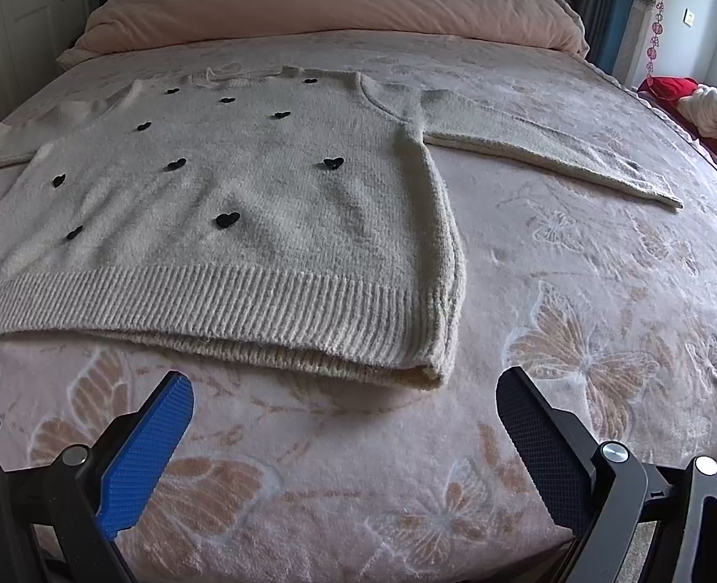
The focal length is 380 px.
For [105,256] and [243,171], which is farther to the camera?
[243,171]

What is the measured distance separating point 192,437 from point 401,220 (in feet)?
0.713

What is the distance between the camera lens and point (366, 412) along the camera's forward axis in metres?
0.198

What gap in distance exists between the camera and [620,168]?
0.434 metres

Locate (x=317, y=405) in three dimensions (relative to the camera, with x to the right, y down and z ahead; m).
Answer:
(-0.022, 0.062, 0.199)

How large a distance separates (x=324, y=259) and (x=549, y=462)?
8.11 inches

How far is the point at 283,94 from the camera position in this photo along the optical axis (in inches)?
18.34

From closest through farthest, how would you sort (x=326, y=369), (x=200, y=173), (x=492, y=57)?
(x=326, y=369) < (x=200, y=173) < (x=492, y=57)

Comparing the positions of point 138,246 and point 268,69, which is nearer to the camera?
point 138,246

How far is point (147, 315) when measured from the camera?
0.697 feet

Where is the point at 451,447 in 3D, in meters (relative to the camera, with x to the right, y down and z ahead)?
(0.050, 0.084, 0.188)

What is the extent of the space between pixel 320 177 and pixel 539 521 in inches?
12.38

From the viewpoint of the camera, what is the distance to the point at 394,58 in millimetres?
681

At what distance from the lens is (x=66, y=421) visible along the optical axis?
0.168m

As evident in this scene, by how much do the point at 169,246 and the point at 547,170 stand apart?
1.360 feet

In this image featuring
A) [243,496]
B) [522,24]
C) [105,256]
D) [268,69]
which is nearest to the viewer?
[243,496]

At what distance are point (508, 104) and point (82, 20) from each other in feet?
6.648

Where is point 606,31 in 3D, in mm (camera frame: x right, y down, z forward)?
(1278, -1280, 1264)

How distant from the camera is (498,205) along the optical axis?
1.105ft

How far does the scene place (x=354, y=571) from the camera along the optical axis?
144 mm

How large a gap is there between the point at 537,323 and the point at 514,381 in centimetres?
16.9

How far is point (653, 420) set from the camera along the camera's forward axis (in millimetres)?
195

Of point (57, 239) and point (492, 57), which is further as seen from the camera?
point (492, 57)
